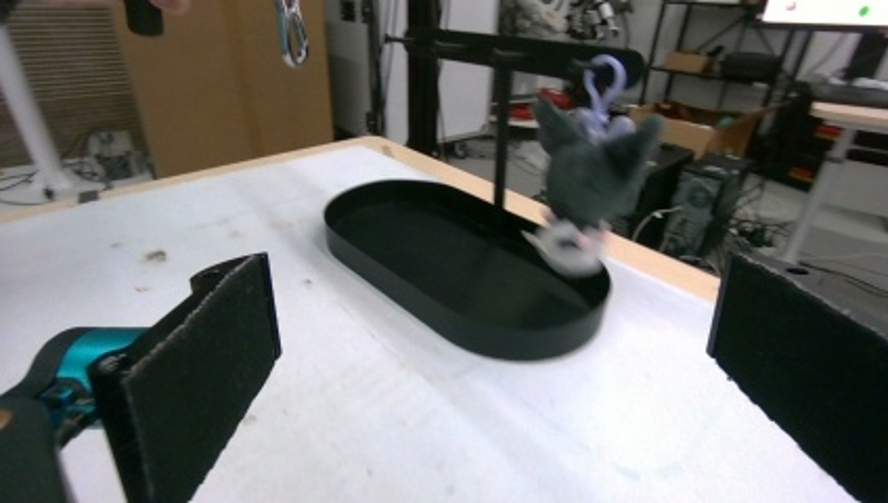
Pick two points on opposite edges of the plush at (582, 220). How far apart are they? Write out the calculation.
Actual size ≈ 10.6 cm
Edges: (575, 274), (595, 135)
Apparent size = √((595 - 575)² + (274 - 135)²) = 140 px
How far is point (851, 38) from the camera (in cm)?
222.9
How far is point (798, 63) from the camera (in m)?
2.390
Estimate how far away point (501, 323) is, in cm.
35.5
